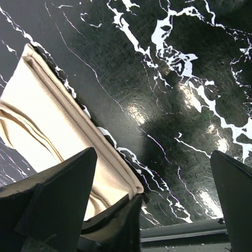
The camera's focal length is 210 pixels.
> Distance from the jaw tips to the napkin at [41, 120] along the approach axis in millimeters?
about 112 mm
> Please say if the napkin at [41, 120] is on the left or right of the tool.
left
